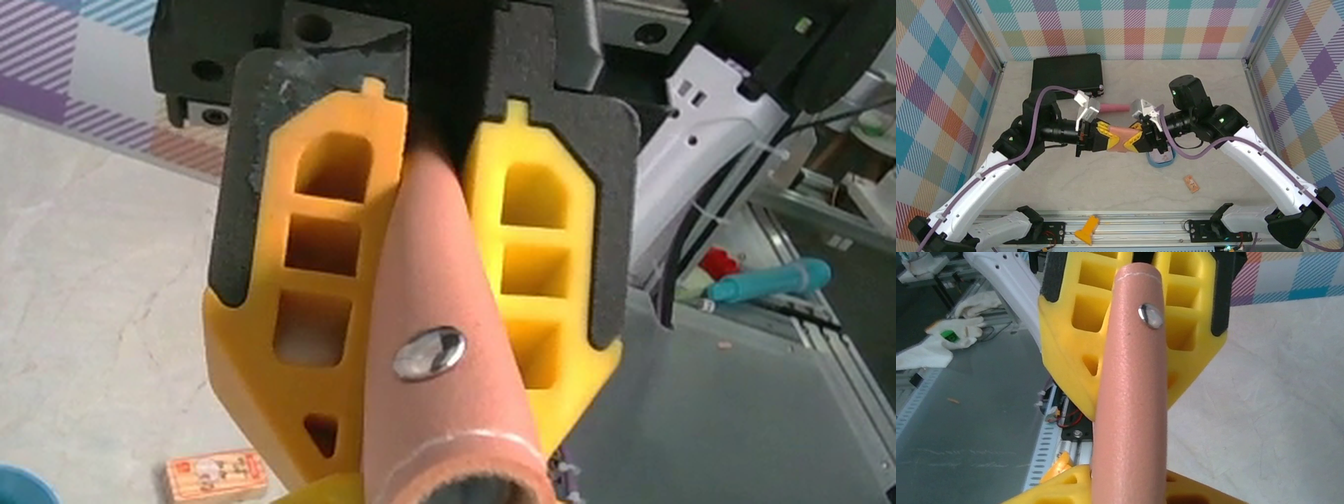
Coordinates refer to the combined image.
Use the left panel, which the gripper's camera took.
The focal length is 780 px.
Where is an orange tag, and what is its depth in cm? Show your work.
Location: (214, 479)
Edges: (213, 453), (220, 501)
Apparent size = √((220 - 213)² + (501 - 453)²) = 49 px
True size ≈ 3.1 cm
Distance = focal length × true size / apparent size = 780 × 3.1 / 49 = 49.3 cm
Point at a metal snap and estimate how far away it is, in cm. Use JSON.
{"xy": [430, 350], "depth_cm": 6.3}
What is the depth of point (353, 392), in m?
0.108
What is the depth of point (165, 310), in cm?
58.3
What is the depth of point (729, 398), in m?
0.768
